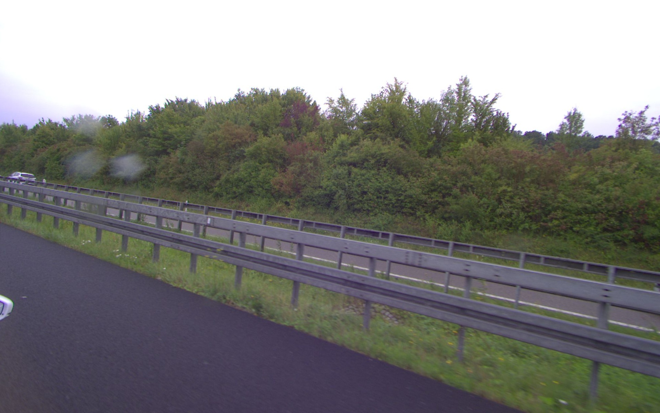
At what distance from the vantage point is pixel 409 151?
23.0 meters

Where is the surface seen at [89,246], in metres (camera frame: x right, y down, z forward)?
(-5.88, 0.71, 8.23)

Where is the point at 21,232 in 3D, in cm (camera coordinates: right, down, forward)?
(-843, 43, 923)

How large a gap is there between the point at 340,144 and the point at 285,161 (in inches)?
299

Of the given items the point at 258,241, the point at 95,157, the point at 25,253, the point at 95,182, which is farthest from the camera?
the point at 95,157

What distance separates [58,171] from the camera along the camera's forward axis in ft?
164

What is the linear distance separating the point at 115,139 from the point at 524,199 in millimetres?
49134

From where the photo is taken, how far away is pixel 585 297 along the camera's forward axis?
350 cm

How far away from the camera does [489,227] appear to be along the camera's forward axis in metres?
19.7

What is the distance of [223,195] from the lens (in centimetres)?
3129

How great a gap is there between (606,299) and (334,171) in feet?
72.3

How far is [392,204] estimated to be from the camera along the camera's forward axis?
2281 centimetres

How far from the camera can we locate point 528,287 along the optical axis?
3.76m

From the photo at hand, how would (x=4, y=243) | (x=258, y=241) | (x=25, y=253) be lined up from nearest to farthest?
(x=25, y=253) < (x=4, y=243) < (x=258, y=241)

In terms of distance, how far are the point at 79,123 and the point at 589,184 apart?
79835mm

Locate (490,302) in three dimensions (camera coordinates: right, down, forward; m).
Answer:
(3.22, 1.68, 6.86)

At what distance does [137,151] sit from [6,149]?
4945 cm

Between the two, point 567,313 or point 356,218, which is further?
point 356,218

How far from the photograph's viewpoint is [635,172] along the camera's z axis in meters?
18.5

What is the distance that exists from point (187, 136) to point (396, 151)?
27.1 m

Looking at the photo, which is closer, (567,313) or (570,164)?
(567,313)

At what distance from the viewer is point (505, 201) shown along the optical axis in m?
19.2

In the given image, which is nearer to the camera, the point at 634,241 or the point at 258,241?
the point at 258,241
